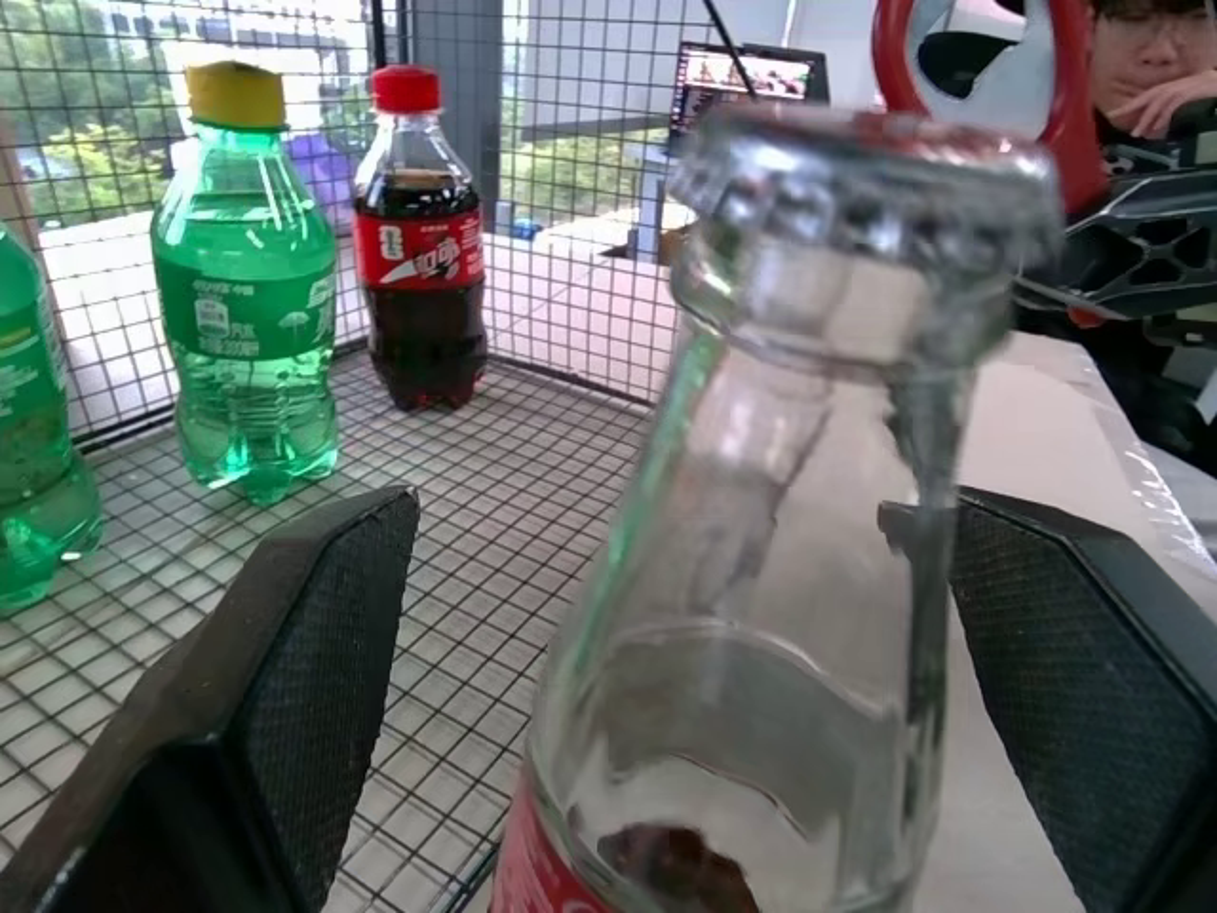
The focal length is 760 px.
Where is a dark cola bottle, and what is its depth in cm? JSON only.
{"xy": [415, 198], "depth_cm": 32.9}
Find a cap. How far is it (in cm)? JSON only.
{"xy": [238, 96], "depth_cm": 24.0}
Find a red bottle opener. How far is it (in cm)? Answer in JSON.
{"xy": [1071, 137], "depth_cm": 13.8}
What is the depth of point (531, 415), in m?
0.391
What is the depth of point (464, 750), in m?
0.206
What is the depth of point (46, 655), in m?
0.222
